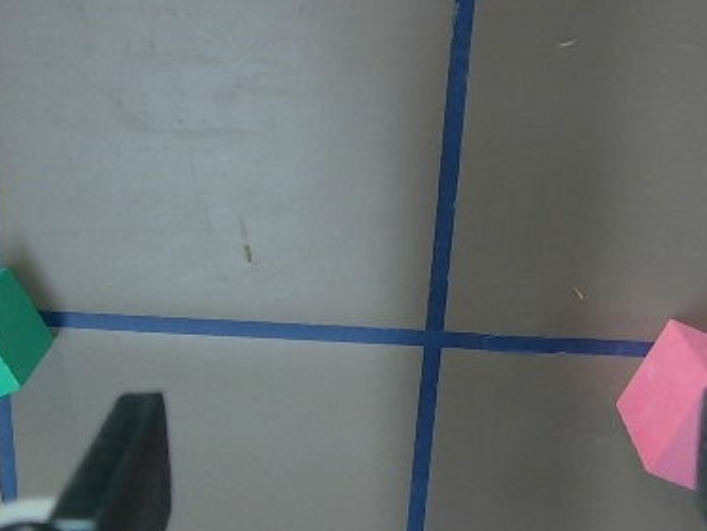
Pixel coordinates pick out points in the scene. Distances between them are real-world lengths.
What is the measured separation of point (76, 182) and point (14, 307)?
0.239ft

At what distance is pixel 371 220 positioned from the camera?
459 millimetres

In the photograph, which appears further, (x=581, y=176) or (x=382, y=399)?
(x=382, y=399)

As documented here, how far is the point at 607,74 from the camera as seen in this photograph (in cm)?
42.5

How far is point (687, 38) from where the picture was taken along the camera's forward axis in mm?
417

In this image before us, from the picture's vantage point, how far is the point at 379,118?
17.19 inches

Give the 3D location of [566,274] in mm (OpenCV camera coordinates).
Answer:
(112, 5, 468)

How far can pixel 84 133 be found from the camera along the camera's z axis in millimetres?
444

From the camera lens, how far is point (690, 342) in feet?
1.491

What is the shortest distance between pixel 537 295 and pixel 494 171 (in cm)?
7.4

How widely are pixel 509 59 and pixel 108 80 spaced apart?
19.7 centimetres

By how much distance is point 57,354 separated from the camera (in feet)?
1.624

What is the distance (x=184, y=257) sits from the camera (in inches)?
18.50

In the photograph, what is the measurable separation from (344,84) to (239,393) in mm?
186

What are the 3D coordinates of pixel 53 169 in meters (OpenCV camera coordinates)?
(-0.153, -0.049, 0.452)

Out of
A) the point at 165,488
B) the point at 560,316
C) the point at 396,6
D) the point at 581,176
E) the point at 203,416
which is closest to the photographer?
the point at 165,488

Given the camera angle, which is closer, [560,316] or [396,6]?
[396,6]

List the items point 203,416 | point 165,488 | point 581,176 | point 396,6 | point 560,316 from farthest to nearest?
1. point 203,416
2. point 560,316
3. point 581,176
4. point 396,6
5. point 165,488

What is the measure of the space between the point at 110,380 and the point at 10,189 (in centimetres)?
11.9

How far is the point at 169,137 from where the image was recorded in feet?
1.455

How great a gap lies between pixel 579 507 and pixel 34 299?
13.00 inches

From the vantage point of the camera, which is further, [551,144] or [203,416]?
[203,416]

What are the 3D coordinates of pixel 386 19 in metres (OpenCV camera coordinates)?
(0.016, -0.118, 0.417)
